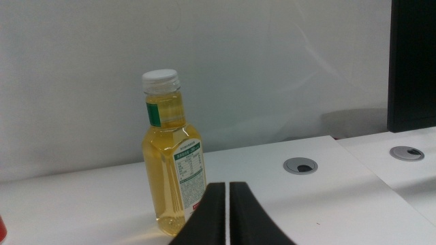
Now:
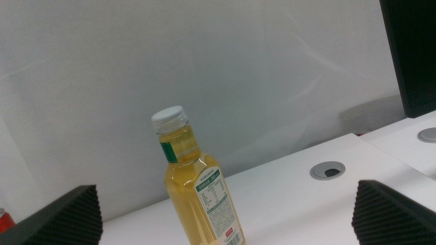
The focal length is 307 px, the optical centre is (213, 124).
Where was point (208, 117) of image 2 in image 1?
[196, 90]
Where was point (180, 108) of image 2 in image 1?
[174, 72]
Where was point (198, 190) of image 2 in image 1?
[176, 158]
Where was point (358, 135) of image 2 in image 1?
[335, 138]
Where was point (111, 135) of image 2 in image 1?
[92, 86]
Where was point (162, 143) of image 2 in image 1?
[148, 104]
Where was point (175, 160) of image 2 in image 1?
[158, 124]
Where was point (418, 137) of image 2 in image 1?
[390, 152]
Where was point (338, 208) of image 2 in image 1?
[304, 203]
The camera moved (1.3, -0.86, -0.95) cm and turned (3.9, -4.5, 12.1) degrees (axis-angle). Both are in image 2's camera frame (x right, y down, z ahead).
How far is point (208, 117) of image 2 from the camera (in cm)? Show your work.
Match in image 1: (196, 90)
Lens distortion: small
Without the rotation = (196, 90) rotated by (-3.9, 4.5, -12.1) degrees = (215, 113)
Disparity in x = 215 - 208 = 7 px, too small to triangulate
Estimated depth ~ 58.7 cm
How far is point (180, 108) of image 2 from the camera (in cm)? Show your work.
Match in image 1: (174, 72)
Lens distortion: small
Without the rotation = (174, 72) rotated by (-3.9, 4.5, -12.1) degrees = (191, 100)
Disparity in x = 191 - 180 = 11 px
Pixels from centre = 191 - 213 = -22 px
Depth = (focal length * move right - pixels from centre * move ahead) / disparity = (307 * 1.3 - (-22) * (-0.95)) / 11 = (399.1 - 20.9) / 11 = 378.2 / 11 = 34.4 cm
